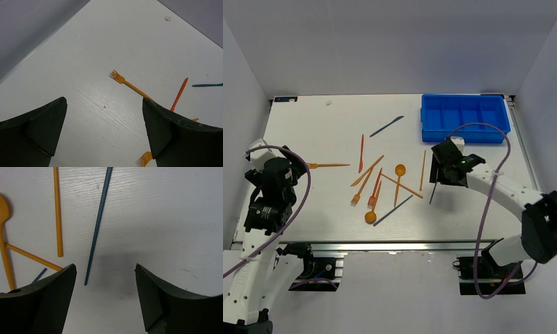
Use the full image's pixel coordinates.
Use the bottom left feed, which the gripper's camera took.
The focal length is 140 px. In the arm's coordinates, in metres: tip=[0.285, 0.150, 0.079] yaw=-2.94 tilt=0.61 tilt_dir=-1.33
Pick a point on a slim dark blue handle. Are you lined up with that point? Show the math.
Slim dark blue handle: at (99, 219)
Going straight down, the gripper lands at: (109, 250)
Offset right in the picture ~ -0.015 m
Offset up in the picture ~ 0.049 m
Picture right, in the arm's axes = (cos(yaw), sin(yaw)) = (cos(-2.94), sin(-2.94)) = (-0.980, -0.200)
Picture up, in the arm's axes = (-sin(yaw), cos(yaw)) = (0.200, -0.980)
Move = offset right * picture right + offset up * picture up = -0.015 * (-0.980, -0.200) + 0.049 * (0.200, -0.980) = (0.025, -0.045) m
Goal = tip + move = (0.285, 0.150) + (0.025, -0.045) = (0.310, 0.105) m
Distance to move = sqrt(0.025**2 + (-0.045)**2) = 0.051 m
Lined up (within 0.02 m)? 0.051 >= 0.02, so no
